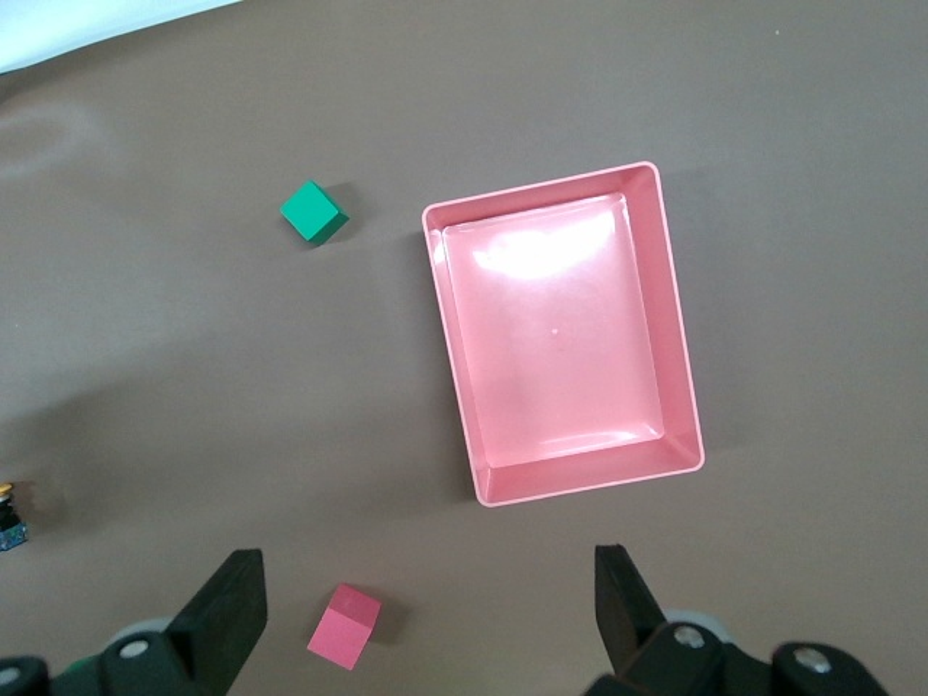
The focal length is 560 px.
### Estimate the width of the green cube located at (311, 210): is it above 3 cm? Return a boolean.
true

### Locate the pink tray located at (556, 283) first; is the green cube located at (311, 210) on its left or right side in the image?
left

